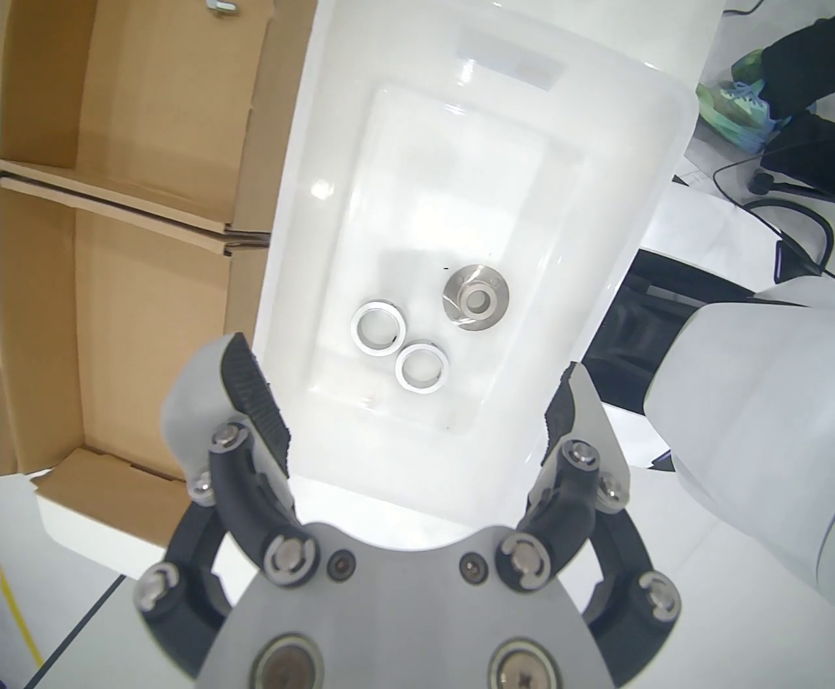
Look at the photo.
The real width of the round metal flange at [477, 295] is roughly 0.06 meters.
